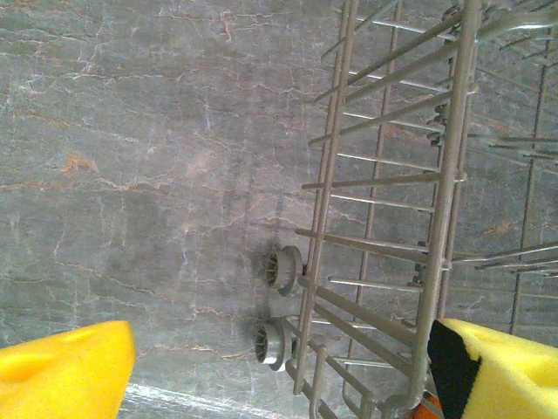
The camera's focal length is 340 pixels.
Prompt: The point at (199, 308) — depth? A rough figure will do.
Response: I'd say 24 centimetres.

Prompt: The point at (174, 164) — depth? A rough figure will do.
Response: I'd say 24 centimetres.

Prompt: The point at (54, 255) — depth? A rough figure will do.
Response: I'd say 21 centimetres.

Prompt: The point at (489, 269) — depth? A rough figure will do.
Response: I'd say 34 centimetres.

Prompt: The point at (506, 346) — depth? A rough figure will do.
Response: I'd say 7 centimetres.

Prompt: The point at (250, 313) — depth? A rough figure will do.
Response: I'd say 26 centimetres.

